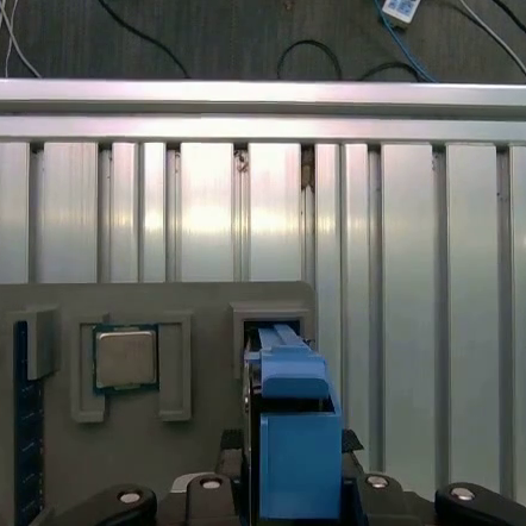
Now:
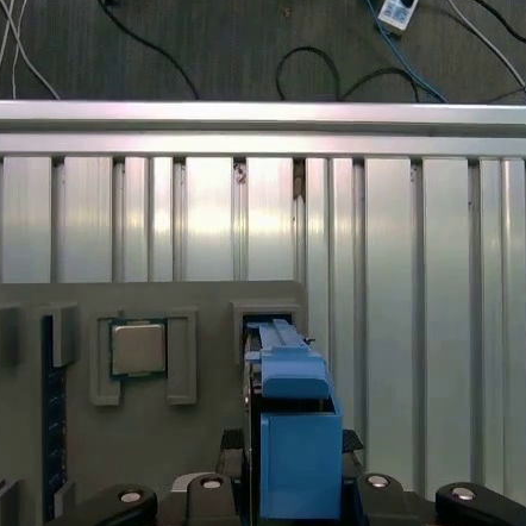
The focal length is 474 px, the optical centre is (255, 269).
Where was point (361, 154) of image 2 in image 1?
[377, 139]
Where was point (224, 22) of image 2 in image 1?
[223, 14]
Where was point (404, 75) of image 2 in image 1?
[408, 69]
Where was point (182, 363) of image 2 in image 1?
[176, 375]
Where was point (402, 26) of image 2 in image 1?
[407, 19]
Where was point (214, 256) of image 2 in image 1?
[213, 254]
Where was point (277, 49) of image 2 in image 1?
[279, 42]
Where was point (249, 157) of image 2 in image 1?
[251, 143]
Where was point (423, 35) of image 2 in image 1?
[428, 28]
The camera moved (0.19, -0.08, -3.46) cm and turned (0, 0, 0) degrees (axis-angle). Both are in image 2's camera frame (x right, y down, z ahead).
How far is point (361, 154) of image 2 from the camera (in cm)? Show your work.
Match in image 1: (377, 139)
Lens distortion: small
Corrected for the turn = (377, 139) rotated by (0, 0, 0) degrees = (377, 139)
Shift in x = 377 − 361 = 16 px
Pixels from centre = 377 − 255 = 122 px
Depth = (focal length × move right − pixels from centre × move ahead) / shift = (474 × 0.19 − 122 × (-3.46)) / 16 = (90.06 − (-422.12)) / 16 = 512.18 / 16 = 32.0 cm
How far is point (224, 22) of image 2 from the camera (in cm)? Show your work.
Match in image 1: (223, 14)
Lens distortion: small
Corrected for the turn = (223, 14) rotated by (0, 0, 0) degrees = (223, 14)
Shift in y = 14 − 22 = -8 px, too small to triangulate
Depth ≈ 116.7 cm
